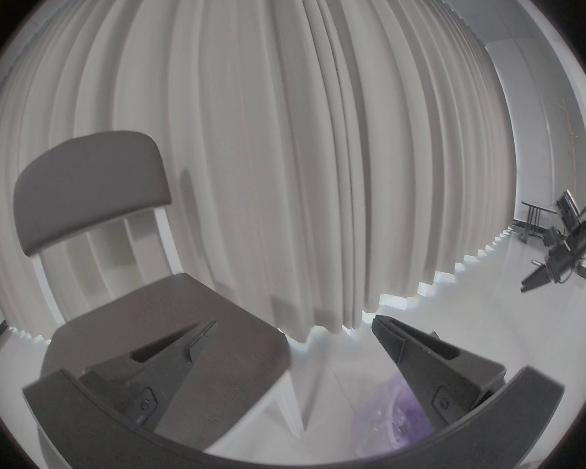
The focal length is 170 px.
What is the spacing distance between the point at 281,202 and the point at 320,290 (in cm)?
34.8

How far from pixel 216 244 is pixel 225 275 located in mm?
94

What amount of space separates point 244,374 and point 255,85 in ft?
1.991

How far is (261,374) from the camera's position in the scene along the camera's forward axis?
0.432ft

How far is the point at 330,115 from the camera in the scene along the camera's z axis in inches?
16.46

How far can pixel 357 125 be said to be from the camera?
1.444ft

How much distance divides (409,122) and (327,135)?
426mm

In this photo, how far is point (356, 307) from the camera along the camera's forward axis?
1.932 ft

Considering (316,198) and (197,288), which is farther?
(316,198)

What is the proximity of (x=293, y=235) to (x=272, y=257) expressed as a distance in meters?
0.111

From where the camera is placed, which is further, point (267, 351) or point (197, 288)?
point (197, 288)

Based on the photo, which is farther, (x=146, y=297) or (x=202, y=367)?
(x=146, y=297)

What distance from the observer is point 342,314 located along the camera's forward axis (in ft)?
1.960

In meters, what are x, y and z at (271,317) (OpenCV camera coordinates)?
(-0.084, 0.332, 0.627)

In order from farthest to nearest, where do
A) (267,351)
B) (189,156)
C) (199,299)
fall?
(189,156) → (199,299) → (267,351)

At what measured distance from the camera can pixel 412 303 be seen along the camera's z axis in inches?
28.25

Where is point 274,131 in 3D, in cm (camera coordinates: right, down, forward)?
(-4.7, -26.9, 39.7)

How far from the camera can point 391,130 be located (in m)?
0.533

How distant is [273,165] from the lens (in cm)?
43.0

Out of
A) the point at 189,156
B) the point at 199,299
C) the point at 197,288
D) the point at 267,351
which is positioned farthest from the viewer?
the point at 189,156

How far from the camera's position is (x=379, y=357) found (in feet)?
1.615

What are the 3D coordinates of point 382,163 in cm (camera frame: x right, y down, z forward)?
(31.1, -24.6, 52.3)

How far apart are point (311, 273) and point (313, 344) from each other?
306 millimetres
